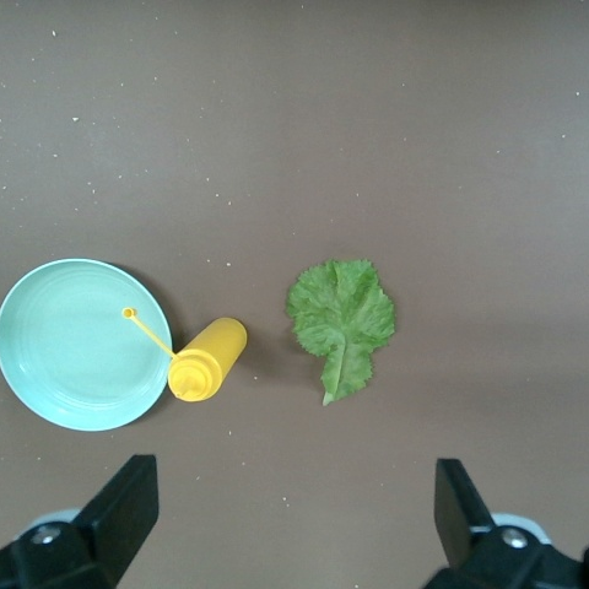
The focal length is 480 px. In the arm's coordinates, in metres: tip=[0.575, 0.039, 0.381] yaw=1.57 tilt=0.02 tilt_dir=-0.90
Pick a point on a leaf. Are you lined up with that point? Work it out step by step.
Leaf: pixel (338, 306)
Where the gripper would land: (323, 307)
Offset right in the image ≈ 0.016 m
Offset up in the image ≈ 0.002 m
Image right, in the arm's axes = (cos(yaw), sin(yaw)) = (cos(1.57), sin(1.57)) = (0.001, 1.000)
Image up, in the arm's axes = (-sin(yaw), cos(yaw)) = (-1.000, 0.001)
Move = offset right * image right + offset up * image up = 0.016 * (0.001, 1.000) + 0.002 * (-1.000, 0.001) = (-0.002, 0.016) m
Goal = tip + move = (0.575, 0.039) + (-0.002, 0.016) = (0.573, 0.055) m
Length of the move = sqrt((-0.002)^2 + 0.016^2) = 0.016 m
Lined up (within 0.02 m)? 0.016 < 0.02, so yes
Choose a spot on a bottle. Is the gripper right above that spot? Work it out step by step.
Bottle: pixel (199, 368)
Where the gripper would land: (323, 307)
Offset right in the image ≈ -0.103 m
Offset up in the image ≈ -0.029 m
Image right, in the arm's axes = (cos(yaw), sin(yaw)) = (cos(1.57), sin(1.57)) = (0.001, 1.000)
Image up, in the arm's axes = (-sin(yaw), cos(yaw)) = (-1.000, 0.001)
Move = offset right * image right + offset up * image up = -0.103 * (0.001, 1.000) + (-0.029) * (-1.000, 0.001) = (0.029, -0.103) m
Goal = tip + move = (0.575, 0.039) + (0.029, -0.103) = (0.604, -0.064) m
Length of the move = sqrt(0.029^2 + (-0.103)^2) = 0.107 m
Lined up (within 0.02 m)? 0.107 >= 0.02, so no
